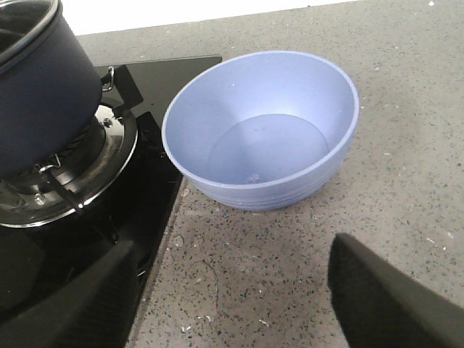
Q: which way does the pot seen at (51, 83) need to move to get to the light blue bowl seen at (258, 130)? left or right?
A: right
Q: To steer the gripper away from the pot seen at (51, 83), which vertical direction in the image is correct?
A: down
